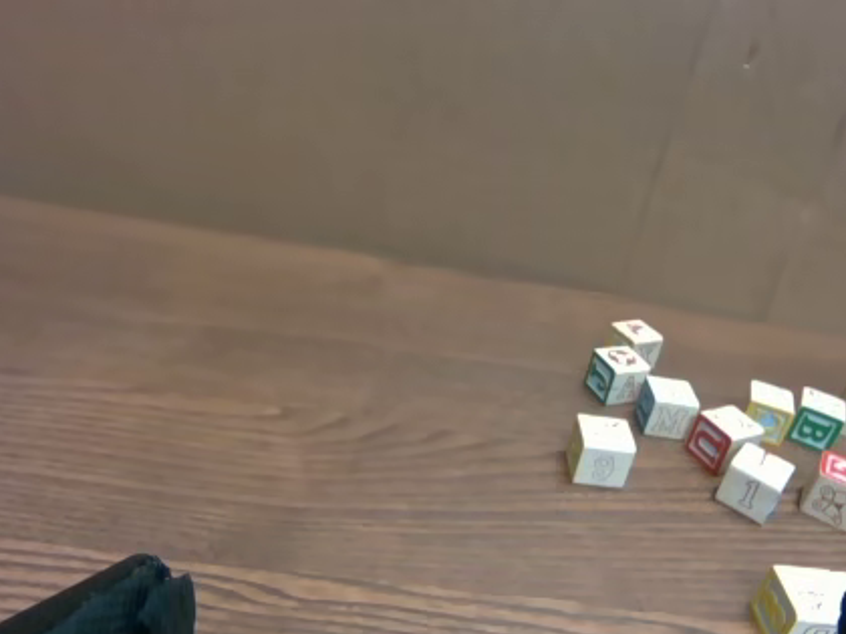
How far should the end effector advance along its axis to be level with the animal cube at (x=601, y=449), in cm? 23.3 cm.
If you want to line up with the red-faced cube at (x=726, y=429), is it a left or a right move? Right.
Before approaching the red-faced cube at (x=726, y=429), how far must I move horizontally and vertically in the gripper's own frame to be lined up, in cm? 14.1 cm right and 13.9 cm down.
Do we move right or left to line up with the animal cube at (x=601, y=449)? Right.
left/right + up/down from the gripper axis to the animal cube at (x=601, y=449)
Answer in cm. 5.9 cm right and 12.9 cm down.
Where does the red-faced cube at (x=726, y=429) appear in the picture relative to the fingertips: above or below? Above.
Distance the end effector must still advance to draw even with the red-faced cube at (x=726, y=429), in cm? 26.9 cm.
